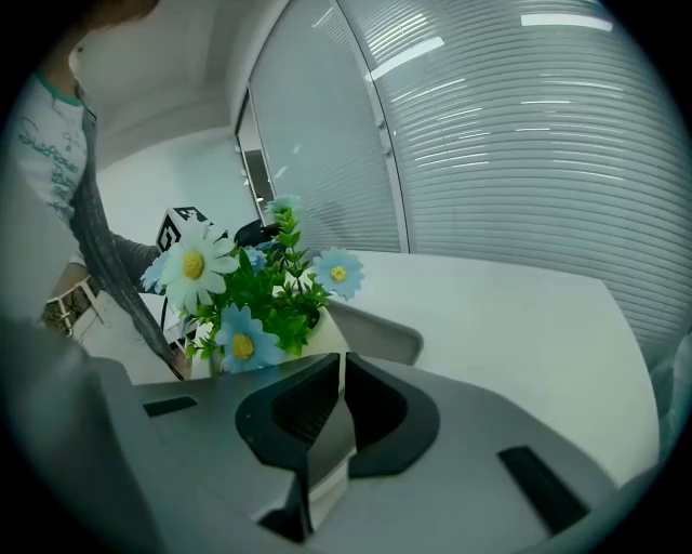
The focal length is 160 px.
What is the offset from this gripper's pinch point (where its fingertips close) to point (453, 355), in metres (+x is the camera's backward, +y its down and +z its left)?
(-0.054, 0.041, -0.132)

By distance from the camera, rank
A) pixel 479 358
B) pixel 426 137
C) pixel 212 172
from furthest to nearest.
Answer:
1. pixel 212 172
2. pixel 426 137
3. pixel 479 358

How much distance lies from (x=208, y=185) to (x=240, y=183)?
422 mm

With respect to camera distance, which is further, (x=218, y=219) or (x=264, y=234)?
(x=218, y=219)

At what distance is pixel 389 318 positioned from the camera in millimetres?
248

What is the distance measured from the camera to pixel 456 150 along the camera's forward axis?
0.332 m

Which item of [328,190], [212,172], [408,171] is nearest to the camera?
[408,171]

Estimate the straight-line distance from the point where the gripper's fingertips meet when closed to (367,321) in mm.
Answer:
147

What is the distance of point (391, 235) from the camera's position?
62.6cm

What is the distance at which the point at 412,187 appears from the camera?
481 millimetres

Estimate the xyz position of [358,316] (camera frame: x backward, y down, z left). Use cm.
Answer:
(-26.6, 6.9, -2.0)

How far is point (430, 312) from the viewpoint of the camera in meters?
0.238

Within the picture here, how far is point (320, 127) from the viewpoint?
0.607m

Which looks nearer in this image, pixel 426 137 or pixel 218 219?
pixel 426 137

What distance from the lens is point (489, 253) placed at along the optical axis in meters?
0.389

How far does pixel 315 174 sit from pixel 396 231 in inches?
21.42

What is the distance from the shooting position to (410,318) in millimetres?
237

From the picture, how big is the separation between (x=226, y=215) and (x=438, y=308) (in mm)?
2406

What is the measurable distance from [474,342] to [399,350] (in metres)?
0.096

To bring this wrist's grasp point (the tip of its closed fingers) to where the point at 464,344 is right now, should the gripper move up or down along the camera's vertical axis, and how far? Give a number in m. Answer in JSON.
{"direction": "down", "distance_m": 0.033}

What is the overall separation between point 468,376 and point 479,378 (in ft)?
0.039

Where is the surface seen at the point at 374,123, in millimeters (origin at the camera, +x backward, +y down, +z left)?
(-445, -524, -98)

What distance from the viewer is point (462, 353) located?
0.158 m

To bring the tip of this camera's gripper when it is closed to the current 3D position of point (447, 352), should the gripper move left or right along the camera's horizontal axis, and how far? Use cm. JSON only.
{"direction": "right", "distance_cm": 12.7}

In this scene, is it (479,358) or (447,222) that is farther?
(447,222)

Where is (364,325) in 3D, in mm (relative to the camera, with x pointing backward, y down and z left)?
(-242, 76, -28)

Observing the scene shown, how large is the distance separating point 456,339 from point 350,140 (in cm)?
72.7
